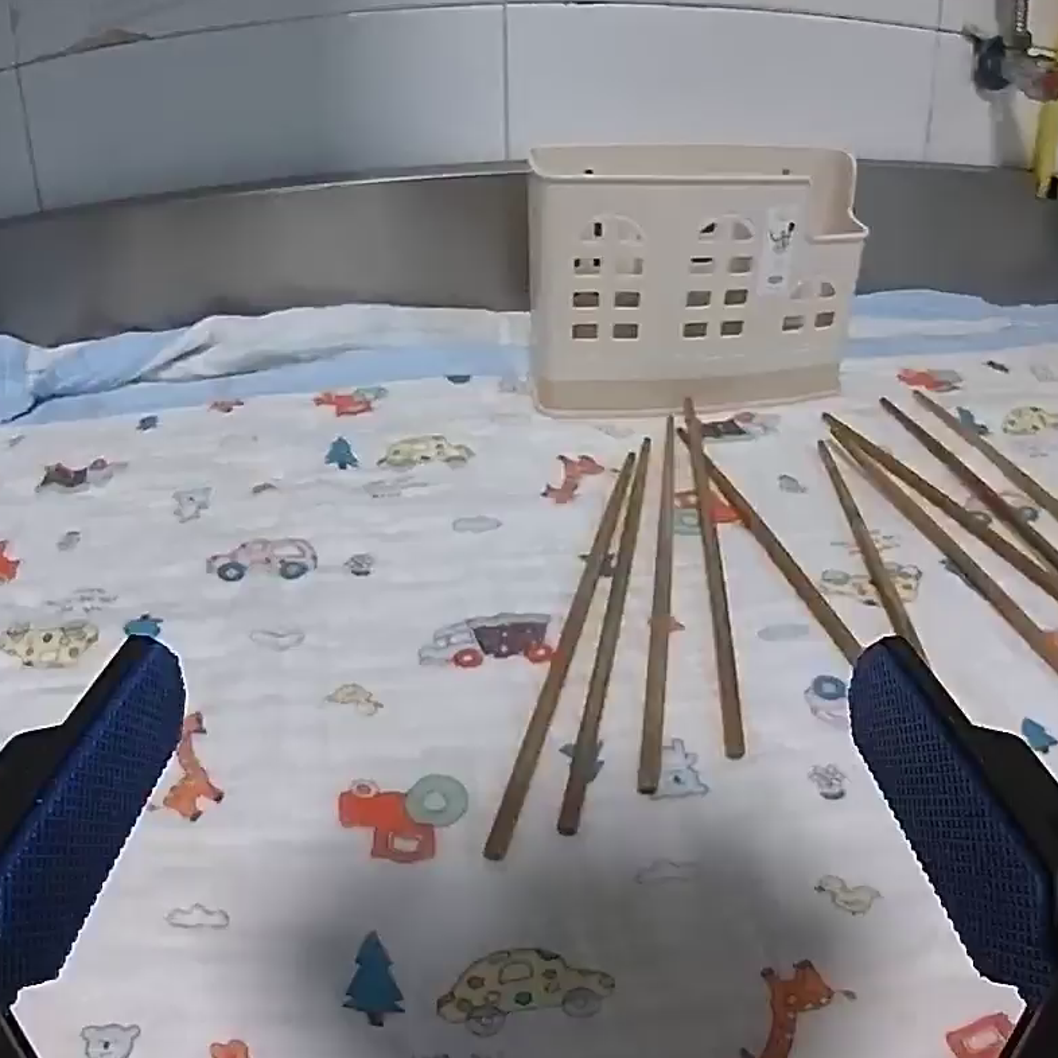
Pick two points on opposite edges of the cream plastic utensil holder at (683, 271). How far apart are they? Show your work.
Actual span ~ 15.0 cm
Edges: (696, 147), (700, 403)
Span in pixels = sqrt((700 - 696)**2 + (403 - 147)**2) = 256 px
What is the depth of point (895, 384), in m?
0.506
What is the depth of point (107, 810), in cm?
8.1
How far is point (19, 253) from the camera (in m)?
0.491
